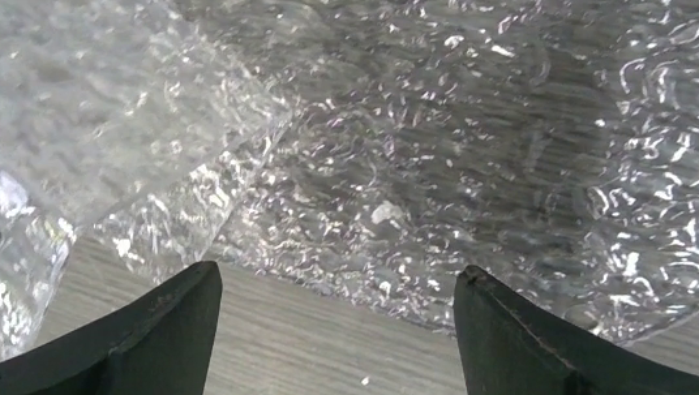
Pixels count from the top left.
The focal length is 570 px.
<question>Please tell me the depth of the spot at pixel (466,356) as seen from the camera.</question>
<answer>0.137 m</answer>
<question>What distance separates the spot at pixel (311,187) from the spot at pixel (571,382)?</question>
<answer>0.106 m</answer>
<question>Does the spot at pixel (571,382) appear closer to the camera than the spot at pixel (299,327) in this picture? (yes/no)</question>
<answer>yes</answer>
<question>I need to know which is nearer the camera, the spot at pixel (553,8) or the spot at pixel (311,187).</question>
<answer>the spot at pixel (553,8)</answer>
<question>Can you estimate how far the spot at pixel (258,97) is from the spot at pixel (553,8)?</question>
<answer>0.082 m</answer>
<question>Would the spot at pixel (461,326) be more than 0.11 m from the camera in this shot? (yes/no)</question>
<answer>yes</answer>
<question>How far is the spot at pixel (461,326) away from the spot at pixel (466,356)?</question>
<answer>0.008 m</answer>
